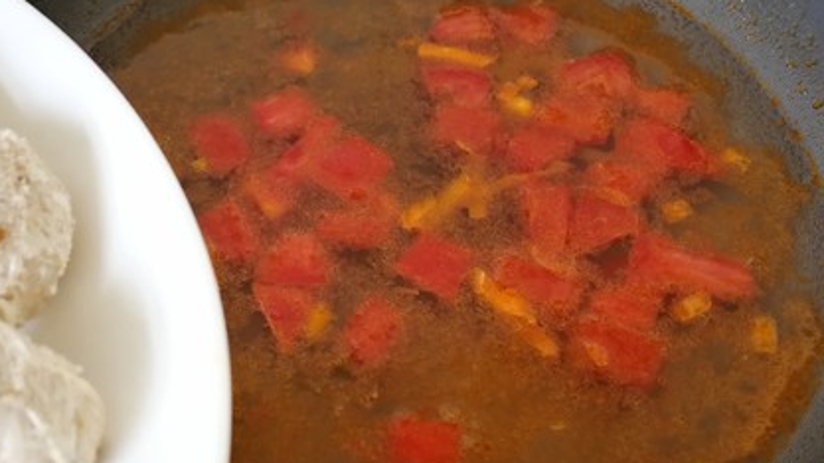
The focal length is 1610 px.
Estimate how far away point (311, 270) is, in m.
0.369
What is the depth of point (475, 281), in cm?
36.8
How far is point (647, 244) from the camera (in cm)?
37.3
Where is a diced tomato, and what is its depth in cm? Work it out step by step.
Pixel: (688, 270)
Edge pixels: (629, 254), (755, 287)
Size in pixels = sqrt((755 - 629)**2 + (287 - 254)**2) = 130 px
Actual size ~ 3.0 cm
Distance = focal length * actual size / size in pixels = 1610 * 3.0 / 130 = 37.2 cm
